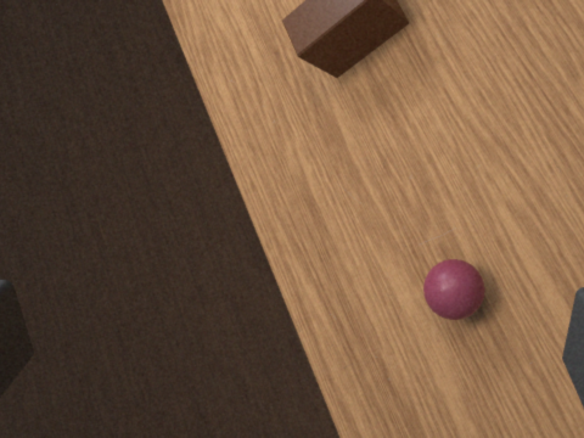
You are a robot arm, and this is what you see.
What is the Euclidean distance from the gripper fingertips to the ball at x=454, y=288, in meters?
That's about 0.283 meters.
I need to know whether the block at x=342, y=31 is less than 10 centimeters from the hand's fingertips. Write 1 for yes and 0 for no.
0
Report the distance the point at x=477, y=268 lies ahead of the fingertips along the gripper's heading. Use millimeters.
266 millimeters more.
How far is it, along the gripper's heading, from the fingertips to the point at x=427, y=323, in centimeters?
Looks like 26.1 centimeters.
